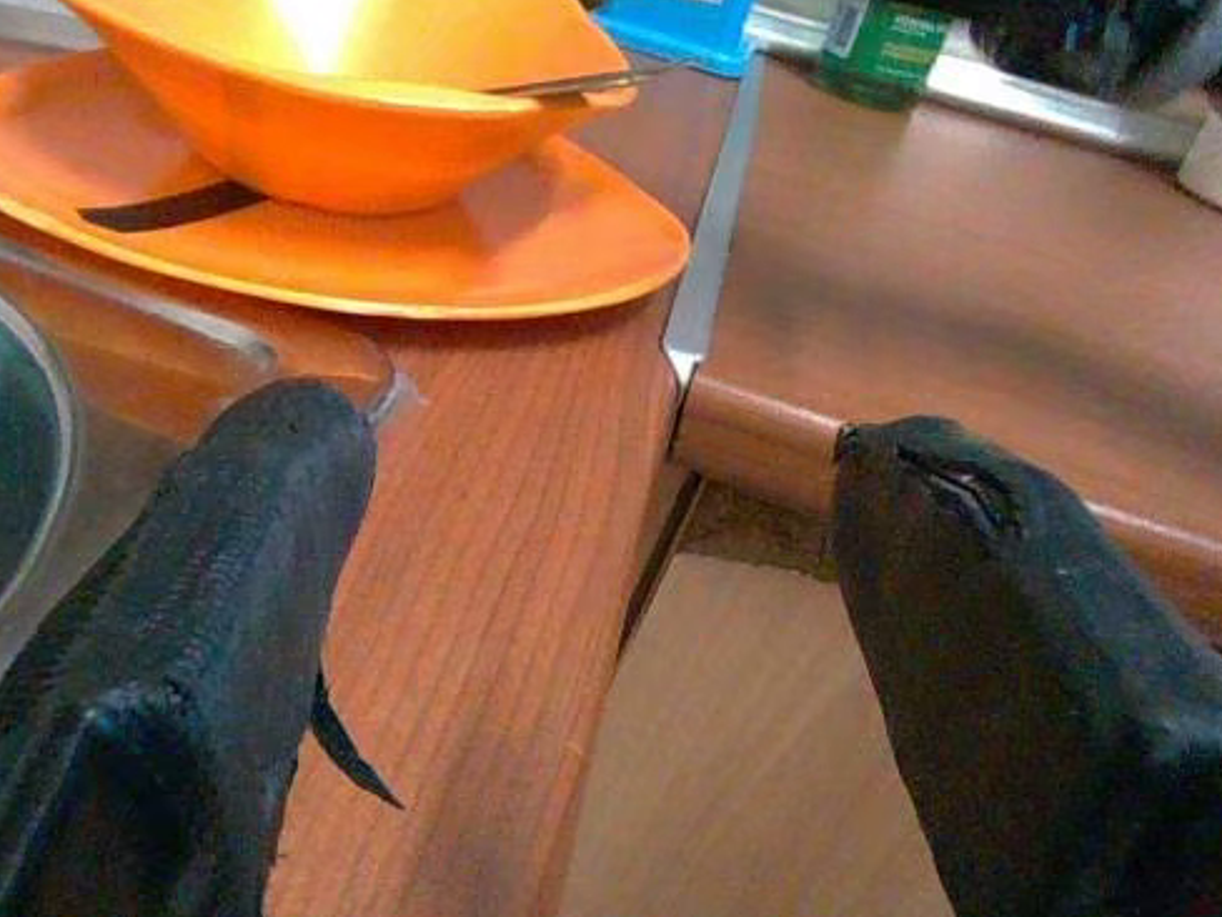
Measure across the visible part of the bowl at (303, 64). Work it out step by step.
Physical size ≈ 13.3 cm
Opposite edges: (66, 4), (558, 130)
Apparent size = √((558 - 66)² + (130 - 4)²) = 508 px
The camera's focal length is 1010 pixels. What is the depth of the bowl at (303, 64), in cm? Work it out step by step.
Distance = focal length · physical size / apparent size = 1010 · 13.3 / 508 = 26.4 cm
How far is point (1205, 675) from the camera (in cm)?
6.2
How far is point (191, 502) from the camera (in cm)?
7.4
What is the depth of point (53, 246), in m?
0.27
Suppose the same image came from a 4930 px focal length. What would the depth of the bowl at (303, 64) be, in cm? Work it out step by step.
Distance = focal length · physical size / apparent size = 4930 · 13.3 / 508 = 129.1 cm
